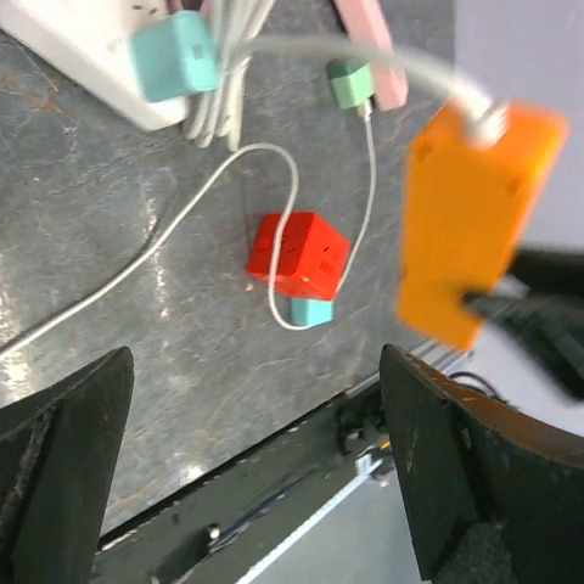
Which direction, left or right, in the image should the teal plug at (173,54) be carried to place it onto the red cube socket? right
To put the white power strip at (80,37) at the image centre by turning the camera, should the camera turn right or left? left
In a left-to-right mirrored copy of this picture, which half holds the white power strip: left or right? right
